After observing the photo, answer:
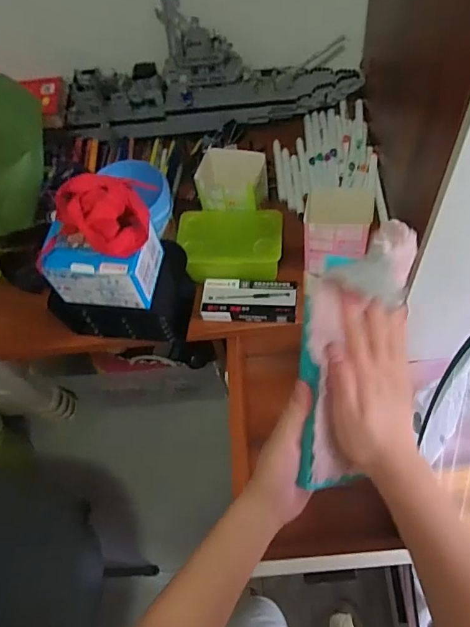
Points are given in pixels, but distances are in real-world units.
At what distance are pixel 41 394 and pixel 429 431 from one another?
1.18 m

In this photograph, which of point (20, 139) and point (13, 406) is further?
point (13, 406)

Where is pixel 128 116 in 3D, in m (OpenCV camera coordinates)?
(-0.199, -0.373, 0.969)

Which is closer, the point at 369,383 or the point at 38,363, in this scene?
the point at 369,383

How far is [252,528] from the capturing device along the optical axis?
0.34 meters

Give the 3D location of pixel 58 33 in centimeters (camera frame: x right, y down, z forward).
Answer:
(-37.4, -59.4, 112.3)

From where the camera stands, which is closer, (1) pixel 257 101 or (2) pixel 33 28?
(1) pixel 257 101

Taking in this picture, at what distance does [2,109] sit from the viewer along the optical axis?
0.71m

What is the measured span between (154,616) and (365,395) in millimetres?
239

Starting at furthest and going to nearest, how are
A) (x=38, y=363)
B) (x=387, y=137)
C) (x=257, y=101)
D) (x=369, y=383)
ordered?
(x=38, y=363) > (x=257, y=101) > (x=387, y=137) > (x=369, y=383)

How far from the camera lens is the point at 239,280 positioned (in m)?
0.78

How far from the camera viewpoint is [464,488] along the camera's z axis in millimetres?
632

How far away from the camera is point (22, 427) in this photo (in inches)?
63.19

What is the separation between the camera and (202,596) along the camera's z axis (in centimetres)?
33.5

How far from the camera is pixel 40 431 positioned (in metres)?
1.62

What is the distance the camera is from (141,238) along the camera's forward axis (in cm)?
64.0

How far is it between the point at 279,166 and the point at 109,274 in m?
0.45

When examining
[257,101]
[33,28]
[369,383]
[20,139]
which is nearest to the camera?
[369,383]

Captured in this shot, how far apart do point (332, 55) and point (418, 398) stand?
0.68 meters

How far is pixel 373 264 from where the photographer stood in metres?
0.33

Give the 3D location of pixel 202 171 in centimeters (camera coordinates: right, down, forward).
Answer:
(-4.6, -21.9, 77.2)

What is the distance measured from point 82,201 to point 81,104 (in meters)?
0.47

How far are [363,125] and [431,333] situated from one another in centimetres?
45.6
